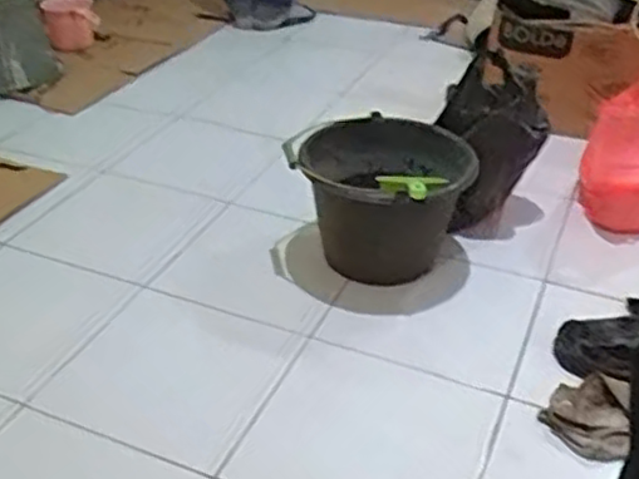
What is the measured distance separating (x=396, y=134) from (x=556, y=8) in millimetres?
580

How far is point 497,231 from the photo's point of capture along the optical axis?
144.1 centimetres

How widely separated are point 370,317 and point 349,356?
83mm

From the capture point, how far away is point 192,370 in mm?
1358

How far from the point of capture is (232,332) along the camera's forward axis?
4.620 ft

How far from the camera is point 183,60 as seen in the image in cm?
197.9

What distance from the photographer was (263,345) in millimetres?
1446

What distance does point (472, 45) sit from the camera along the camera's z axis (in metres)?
2.205

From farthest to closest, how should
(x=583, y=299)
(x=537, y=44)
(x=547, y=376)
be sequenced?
(x=537, y=44)
(x=583, y=299)
(x=547, y=376)

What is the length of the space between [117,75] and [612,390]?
1710 mm

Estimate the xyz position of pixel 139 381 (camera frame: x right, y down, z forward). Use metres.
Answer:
(-0.295, 0.234, 1.291)

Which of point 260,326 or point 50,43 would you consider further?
point 50,43

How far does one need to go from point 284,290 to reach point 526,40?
0.715 meters

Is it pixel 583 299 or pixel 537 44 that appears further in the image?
pixel 537 44

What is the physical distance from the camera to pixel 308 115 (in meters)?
2.084

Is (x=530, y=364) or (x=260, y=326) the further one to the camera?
(x=260, y=326)

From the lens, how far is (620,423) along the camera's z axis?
1037 millimetres

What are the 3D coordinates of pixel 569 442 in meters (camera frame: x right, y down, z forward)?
(0.317, 0.258, 1.025)

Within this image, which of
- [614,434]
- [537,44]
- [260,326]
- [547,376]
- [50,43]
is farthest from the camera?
[50,43]

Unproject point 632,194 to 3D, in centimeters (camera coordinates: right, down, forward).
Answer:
(56.0, -8.0, 145.4)

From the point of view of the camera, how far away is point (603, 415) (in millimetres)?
1041

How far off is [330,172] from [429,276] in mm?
238

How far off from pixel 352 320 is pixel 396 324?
0.070 metres
